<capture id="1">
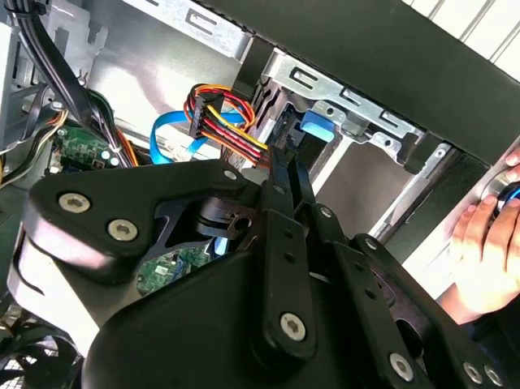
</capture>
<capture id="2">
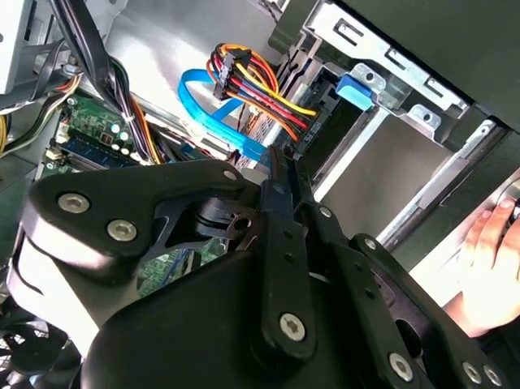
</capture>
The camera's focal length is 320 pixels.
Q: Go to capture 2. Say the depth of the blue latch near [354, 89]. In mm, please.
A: 142
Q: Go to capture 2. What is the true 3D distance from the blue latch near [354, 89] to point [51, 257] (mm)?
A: 129
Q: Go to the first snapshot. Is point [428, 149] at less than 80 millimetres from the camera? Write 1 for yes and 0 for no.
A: 0
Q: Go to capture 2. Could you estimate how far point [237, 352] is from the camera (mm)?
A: 64
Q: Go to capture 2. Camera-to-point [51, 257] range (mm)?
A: 68
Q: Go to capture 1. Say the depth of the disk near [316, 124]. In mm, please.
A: 153
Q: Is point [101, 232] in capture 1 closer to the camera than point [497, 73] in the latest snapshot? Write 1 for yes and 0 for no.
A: 1
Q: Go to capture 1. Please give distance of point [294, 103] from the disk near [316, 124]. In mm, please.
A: 18
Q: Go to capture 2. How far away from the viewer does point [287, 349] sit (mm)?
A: 60
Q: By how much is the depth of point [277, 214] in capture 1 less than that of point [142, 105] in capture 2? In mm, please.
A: 201
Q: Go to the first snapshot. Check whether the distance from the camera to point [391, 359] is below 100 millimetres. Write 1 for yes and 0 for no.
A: 1
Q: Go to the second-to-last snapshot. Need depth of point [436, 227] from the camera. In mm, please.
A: 173
